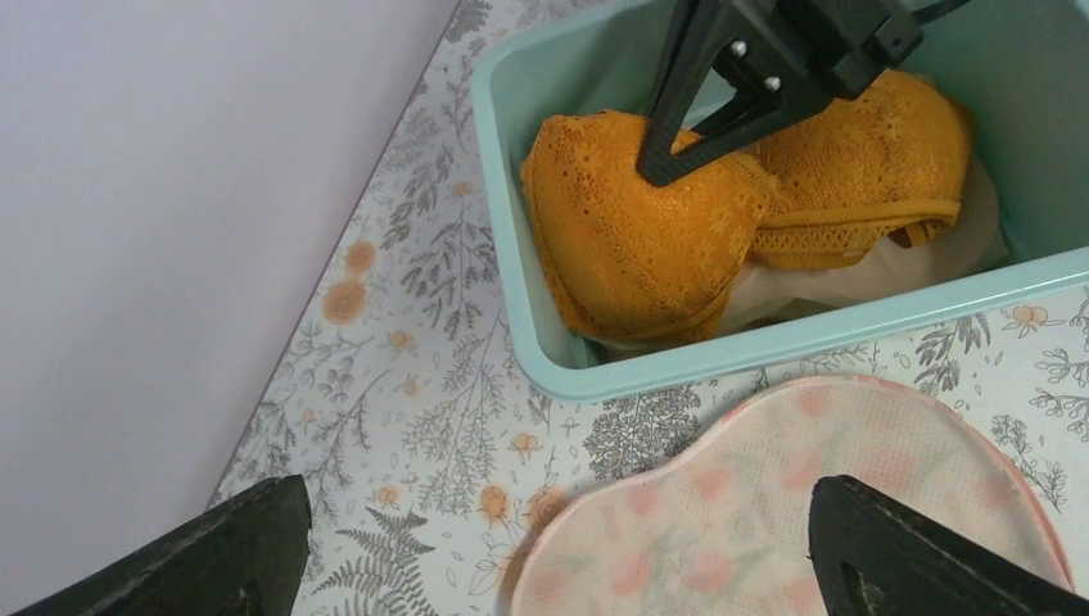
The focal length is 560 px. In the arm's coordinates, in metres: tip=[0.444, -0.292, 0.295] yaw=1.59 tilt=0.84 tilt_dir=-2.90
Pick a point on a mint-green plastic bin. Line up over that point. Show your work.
Mint-green plastic bin: at (1003, 54)
Going straight down, the gripper lands at: (664, 520)
Error right in the image: about 0.198 m
Error up in the image: about 0.223 m
Image right, in the arm's axes = (cos(yaw), sin(yaw)) = (cos(1.59), sin(1.59)) = (-0.019, 1.000)
Image up, in the arm's axes = (-sin(yaw), cos(yaw)) = (-1.000, -0.019)
Move = error right * image right + error up * image up = 0.198 * (-0.019, 1.000) + 0.223 * (-1.000, -0.019) = (-0.227, 0.194) m
Goal = tip + move = (0.444, -0.292) + (-0.227, 0.194) = (0.217, -0.098) m
Distance to move = sqrt((-0.227)^2 + 0.194^2) = 0.299 m
Lined up before moving (within 0.02 m)? 0.299 >= 0.02, so no
